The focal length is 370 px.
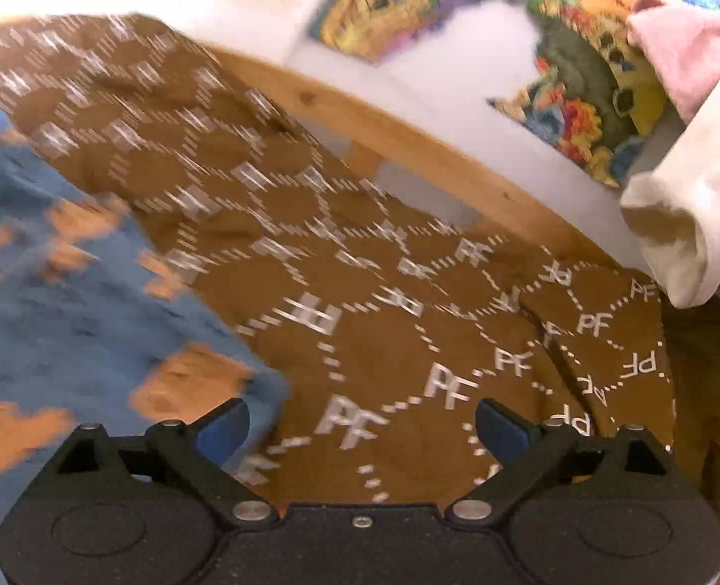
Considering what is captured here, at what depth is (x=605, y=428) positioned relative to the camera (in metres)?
0.193

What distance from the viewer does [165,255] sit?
0.251 m

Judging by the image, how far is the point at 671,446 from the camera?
6.56 inches

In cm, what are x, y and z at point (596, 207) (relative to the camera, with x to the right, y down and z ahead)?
(35.7, -13.4, 47.4)

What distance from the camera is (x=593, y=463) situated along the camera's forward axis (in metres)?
0.070

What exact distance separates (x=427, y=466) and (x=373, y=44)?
1.770 feet

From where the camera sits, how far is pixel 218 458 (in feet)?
0.331

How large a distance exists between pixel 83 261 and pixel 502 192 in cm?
44.9

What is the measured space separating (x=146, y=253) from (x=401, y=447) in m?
0.215

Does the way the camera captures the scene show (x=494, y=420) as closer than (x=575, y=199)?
Yes

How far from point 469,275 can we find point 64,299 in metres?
0.359

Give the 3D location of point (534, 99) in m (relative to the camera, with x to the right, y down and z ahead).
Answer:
(0.250, -0.284, 0.447)

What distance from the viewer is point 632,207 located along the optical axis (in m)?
0.280

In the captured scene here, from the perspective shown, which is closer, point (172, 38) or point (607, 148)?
point (172, 38)

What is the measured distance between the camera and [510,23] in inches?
16.19

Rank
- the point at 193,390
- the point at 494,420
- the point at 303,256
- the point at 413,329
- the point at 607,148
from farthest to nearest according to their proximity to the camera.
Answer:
the point at 607,148 → the point at 303,256 → the point at 413,329 → the point at 193,390 → the point at 494,420

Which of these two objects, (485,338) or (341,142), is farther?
(341,142)

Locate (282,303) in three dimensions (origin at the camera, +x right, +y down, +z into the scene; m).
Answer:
(-0.050, 0.007, 0.236)

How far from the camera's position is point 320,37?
18.59 inches

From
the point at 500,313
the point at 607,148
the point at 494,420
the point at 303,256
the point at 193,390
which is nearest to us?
the point at 494,420

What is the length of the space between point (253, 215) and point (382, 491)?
254 millimetres

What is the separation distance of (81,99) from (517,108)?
1.790 feet

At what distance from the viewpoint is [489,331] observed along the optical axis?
0.981 ft
